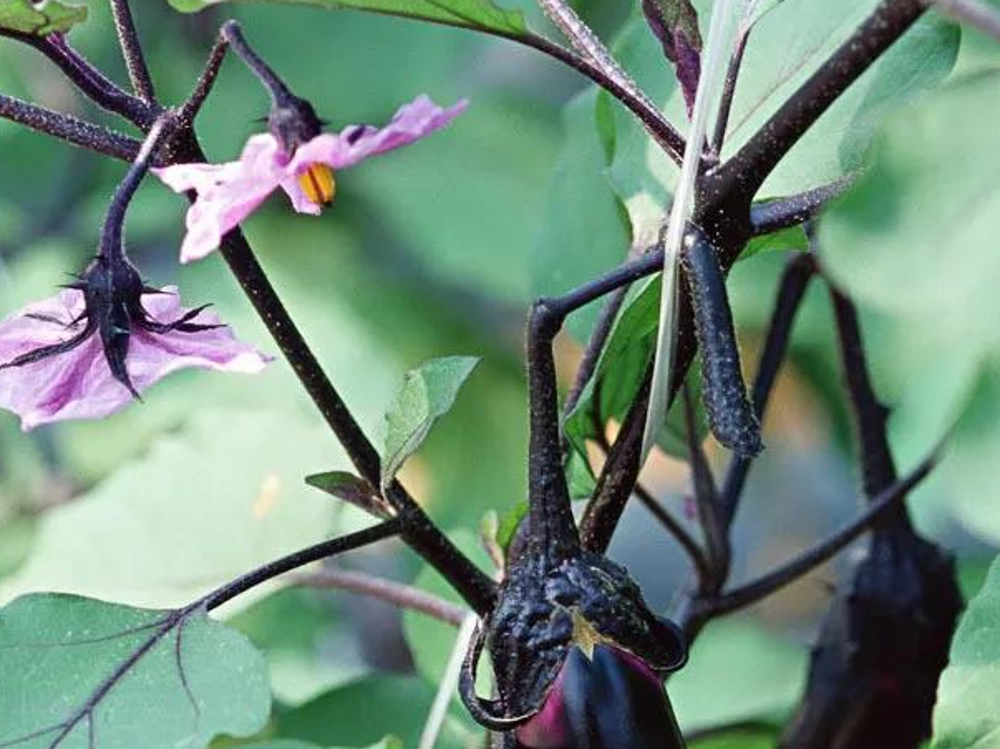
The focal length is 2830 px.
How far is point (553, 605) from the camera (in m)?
0.594
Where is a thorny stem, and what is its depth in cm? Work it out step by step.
Location: (350, 428)
Opposite edges: (221, 242), (480, 610)
Size in the image = sqrt((480 - 221)**2 + (610 - 242)**2) = 450 px
True size ~ 9.8 cm
Depth = focal length * true size / size in the image = 2830 * 9.8 / 450 = 61.6 cm
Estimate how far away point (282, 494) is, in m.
0.798
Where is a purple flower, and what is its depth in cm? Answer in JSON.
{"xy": [97, 348], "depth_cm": 61.9}
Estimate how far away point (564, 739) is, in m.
0.596
